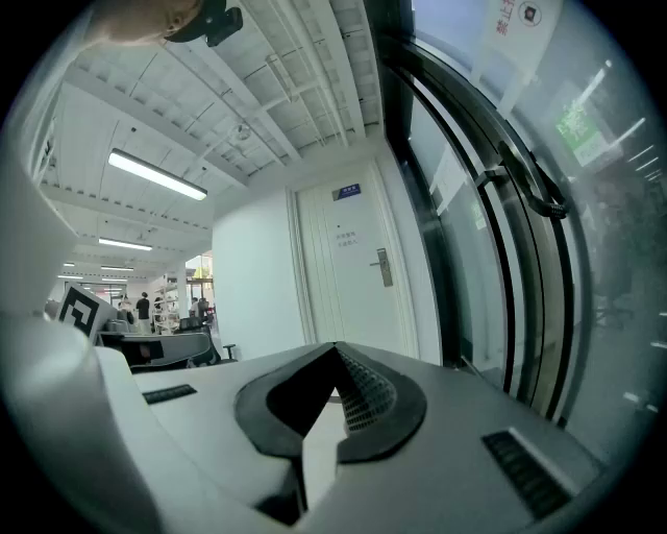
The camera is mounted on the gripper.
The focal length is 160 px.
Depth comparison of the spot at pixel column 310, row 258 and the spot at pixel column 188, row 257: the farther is the spot at pixel column 188, row 257.
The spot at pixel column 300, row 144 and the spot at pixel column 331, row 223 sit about 1.13 m from each other.
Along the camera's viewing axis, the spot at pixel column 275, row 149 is 1.57 m out.
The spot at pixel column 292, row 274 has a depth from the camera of 1.55 m.
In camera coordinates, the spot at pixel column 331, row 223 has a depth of 1.52 m.
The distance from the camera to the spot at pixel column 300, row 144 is 1.62 m.
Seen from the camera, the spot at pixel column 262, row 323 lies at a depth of 1.64 m.
